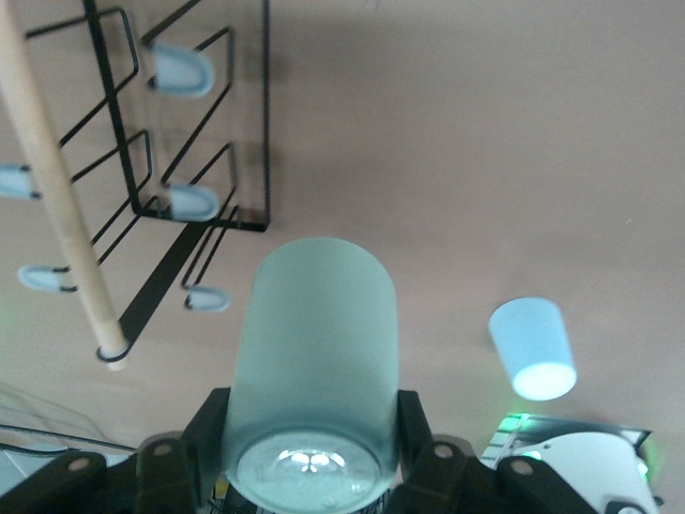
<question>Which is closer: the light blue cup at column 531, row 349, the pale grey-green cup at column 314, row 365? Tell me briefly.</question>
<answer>The pale grey-green cup is closer.</answer>
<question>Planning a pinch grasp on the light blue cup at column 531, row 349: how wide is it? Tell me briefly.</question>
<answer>Maybe 2.7 inches.</answer>
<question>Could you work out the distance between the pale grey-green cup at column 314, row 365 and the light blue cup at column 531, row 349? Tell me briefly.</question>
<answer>12.9 inches</answer>
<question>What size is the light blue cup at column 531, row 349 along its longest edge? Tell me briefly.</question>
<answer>Around 4.0 inches long.</answer>
